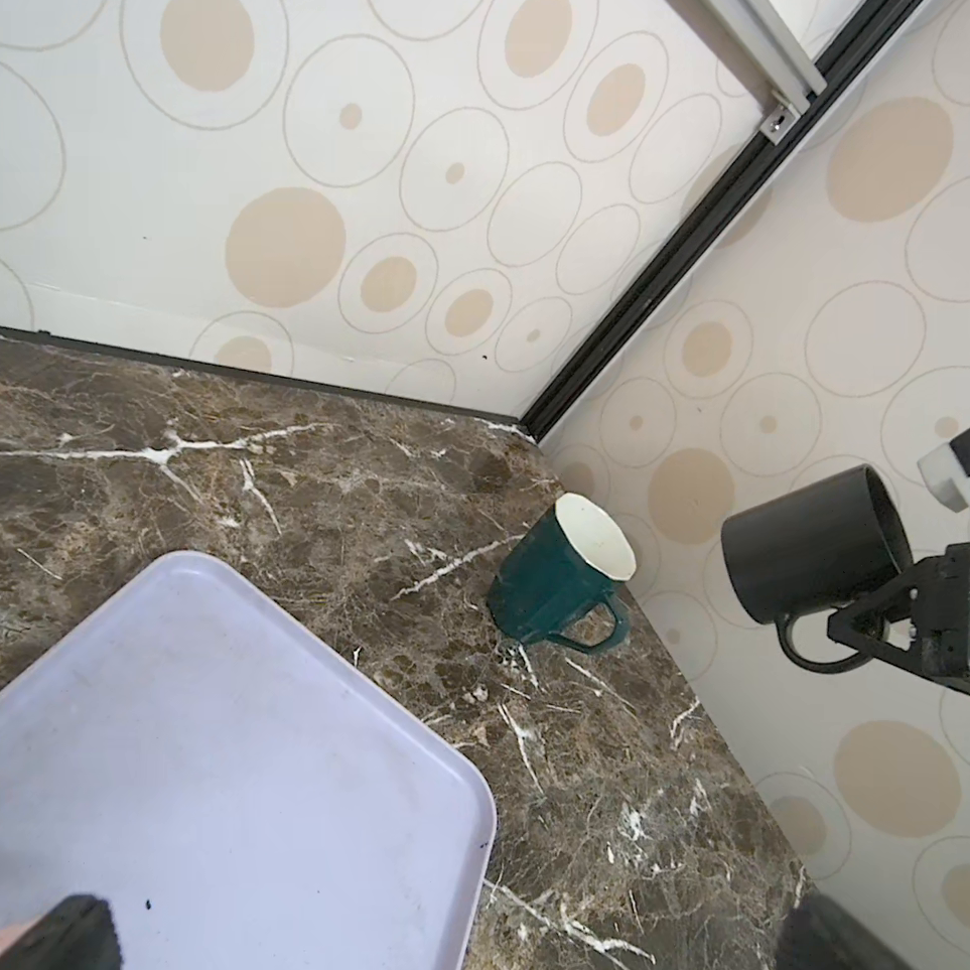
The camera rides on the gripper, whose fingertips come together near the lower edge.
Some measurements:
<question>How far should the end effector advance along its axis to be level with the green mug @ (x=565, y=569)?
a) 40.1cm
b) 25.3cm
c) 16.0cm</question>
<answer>a)</answer>
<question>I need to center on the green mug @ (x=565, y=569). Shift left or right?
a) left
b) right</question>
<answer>b)</answer>
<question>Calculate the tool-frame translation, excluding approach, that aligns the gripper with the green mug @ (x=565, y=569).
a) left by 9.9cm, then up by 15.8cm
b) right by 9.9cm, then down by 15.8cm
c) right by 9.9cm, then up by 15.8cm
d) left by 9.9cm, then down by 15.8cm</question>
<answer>b)</answer>
